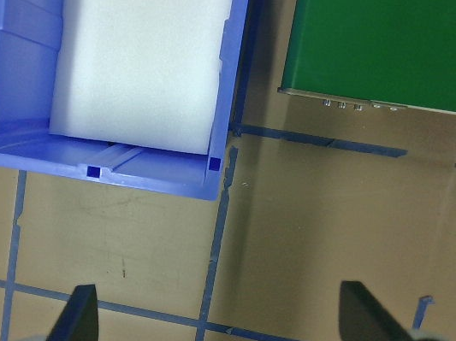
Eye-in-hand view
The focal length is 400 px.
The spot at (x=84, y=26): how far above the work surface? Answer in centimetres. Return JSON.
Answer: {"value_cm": 3.4}
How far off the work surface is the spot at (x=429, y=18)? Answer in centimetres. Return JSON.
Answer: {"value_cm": 6.9}
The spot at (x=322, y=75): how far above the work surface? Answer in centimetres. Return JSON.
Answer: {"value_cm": 7.1}
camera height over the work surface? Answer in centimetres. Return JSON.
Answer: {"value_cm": 44.3}
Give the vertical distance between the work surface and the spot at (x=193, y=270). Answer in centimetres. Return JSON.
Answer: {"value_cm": 0.0}
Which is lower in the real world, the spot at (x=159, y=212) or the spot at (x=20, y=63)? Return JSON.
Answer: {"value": "spot at (x=159, y=212)"}
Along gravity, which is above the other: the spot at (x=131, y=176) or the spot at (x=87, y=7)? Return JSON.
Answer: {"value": "spot at (x=131, y=176)"}
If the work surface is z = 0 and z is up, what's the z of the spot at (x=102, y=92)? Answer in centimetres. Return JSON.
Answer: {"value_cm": 3.4}
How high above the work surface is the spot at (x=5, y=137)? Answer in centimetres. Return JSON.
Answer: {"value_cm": 11.6}
